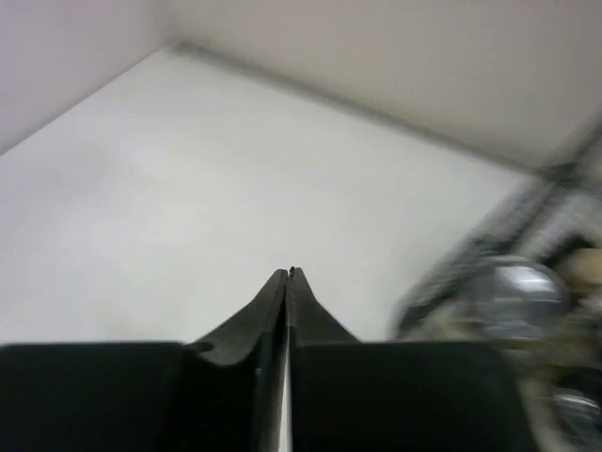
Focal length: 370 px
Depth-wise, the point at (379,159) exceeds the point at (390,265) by 4 in.
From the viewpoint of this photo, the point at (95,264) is 19 in away.
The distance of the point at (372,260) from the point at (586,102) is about 13 in.
